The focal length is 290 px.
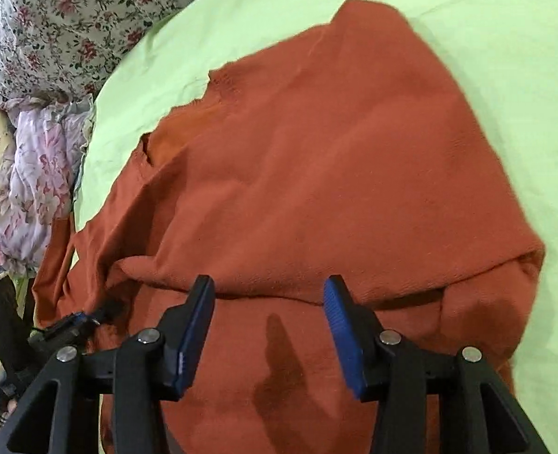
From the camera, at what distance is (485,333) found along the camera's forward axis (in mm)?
104

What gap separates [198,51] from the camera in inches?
11.01

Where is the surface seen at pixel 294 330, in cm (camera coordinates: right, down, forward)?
(0.9, 6.3, 16.9)

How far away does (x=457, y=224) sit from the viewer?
120 millimetres

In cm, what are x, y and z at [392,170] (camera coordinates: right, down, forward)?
(6.0, -2.9, 14.1)

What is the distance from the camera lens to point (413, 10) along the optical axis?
152mm

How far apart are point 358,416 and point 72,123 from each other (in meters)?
0.650

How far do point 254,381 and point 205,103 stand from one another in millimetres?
249

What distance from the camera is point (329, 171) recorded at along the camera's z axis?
16.1 cm

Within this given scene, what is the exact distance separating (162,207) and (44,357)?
7.16 inches

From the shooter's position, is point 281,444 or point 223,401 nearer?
point 281,444

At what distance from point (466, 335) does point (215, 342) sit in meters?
0.167

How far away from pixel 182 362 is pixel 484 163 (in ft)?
0.504

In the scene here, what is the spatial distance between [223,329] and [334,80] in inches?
7.57

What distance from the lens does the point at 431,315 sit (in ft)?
0.417

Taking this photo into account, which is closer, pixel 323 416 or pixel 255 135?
pixel 323 416

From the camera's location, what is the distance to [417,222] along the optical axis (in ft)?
0.428

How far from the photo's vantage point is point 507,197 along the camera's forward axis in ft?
0.349

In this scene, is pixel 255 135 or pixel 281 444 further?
pixel 255 135

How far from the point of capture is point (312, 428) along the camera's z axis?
0.147 metres

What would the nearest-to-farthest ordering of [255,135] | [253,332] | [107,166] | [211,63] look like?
[253,332] → [255,135] → [211,63] → [107,166]

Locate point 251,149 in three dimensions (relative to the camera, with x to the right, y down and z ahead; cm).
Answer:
(-2.0, -5.7, 20.9)

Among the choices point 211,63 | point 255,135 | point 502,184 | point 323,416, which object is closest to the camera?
point 502,184
